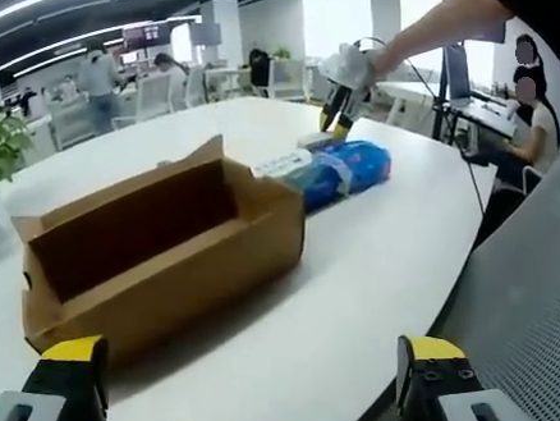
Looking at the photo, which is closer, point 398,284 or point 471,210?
point 398,284

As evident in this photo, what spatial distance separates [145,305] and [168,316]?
29 mm

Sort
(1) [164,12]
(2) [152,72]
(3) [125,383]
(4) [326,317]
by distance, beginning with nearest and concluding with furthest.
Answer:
(3) [125,383], (4) [326,317], (2) [152,72], (1) [164,12]

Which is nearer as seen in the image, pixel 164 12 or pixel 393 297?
pixel 393 297

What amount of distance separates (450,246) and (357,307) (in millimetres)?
194

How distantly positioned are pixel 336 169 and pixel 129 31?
3524 millimetres

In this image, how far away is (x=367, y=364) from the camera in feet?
0.69

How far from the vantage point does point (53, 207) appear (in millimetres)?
441

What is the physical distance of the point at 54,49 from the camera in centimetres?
364.6

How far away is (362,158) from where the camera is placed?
1.544 ft

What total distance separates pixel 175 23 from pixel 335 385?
7.34m

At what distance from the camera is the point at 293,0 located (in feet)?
15.88

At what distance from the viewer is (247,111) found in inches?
39.29

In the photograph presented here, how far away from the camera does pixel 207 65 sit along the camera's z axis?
11.126ft

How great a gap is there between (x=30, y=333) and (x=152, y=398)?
0.12m

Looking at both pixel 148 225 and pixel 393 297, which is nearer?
pixel 393 297

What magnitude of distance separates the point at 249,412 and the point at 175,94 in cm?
284.2

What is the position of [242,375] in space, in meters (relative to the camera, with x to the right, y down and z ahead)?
(-0.029, 0.142, 0.203)

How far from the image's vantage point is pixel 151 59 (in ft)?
9.39

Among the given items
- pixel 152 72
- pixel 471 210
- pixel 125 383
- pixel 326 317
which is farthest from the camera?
pixel 152 72

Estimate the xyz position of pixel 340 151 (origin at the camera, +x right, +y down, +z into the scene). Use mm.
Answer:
(109, -105, 470)

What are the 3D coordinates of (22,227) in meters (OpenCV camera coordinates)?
(-0.305, 0.015, 0.215)

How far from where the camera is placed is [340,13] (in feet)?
14.66
